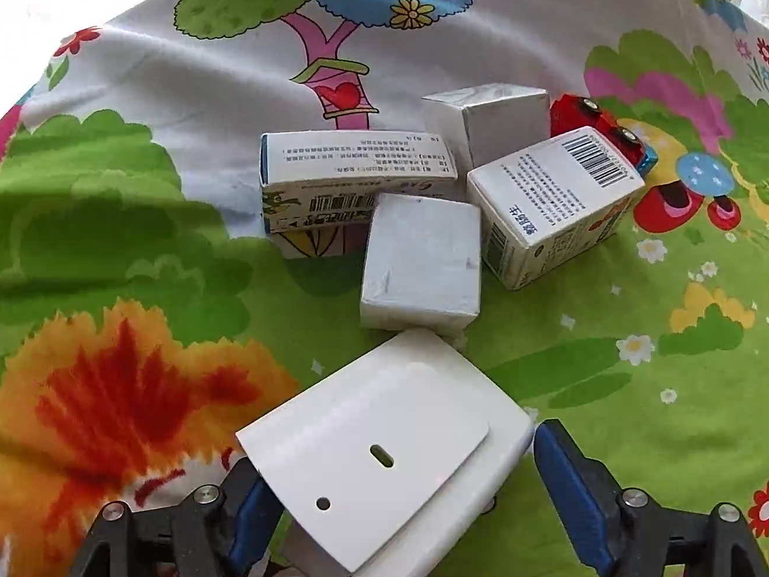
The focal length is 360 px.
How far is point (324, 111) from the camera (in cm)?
14.2
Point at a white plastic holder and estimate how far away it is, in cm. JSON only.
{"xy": [388, 457], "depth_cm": 9.4}
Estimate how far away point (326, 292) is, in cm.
14.8
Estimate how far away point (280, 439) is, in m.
0.09
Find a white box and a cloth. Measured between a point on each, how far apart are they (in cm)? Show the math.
White box: at (423, 246), depth: about 12.2 cm
Cloth: at (137, 320), depth: about 9.6 cm
Gap across the image: about 10.1 cm
Depth gap = 12.2 - 9.6 = 2.6 cm
Straight-line distance = sqrt(gap across the image^2 + depth gap^2) = sqrt(10.1^2 + 2.6^2) = 10.4 cm
